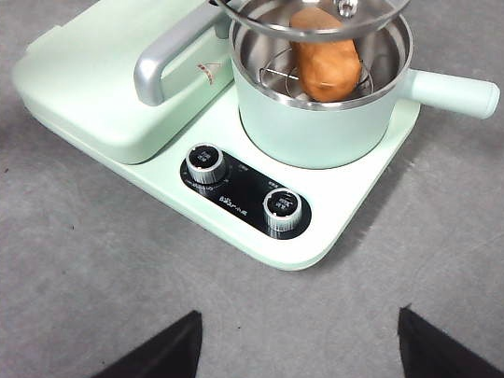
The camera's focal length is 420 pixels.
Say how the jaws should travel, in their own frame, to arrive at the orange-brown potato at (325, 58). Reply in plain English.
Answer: I can touch the orange-brown potato at (325, 58) with my fingertips by moving 0.021 m to the right, 0.073 m up and 0.277 m forward.
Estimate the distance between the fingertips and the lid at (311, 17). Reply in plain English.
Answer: The lid at (311, 17) sits 0.317 m from the gripper's fingertips.
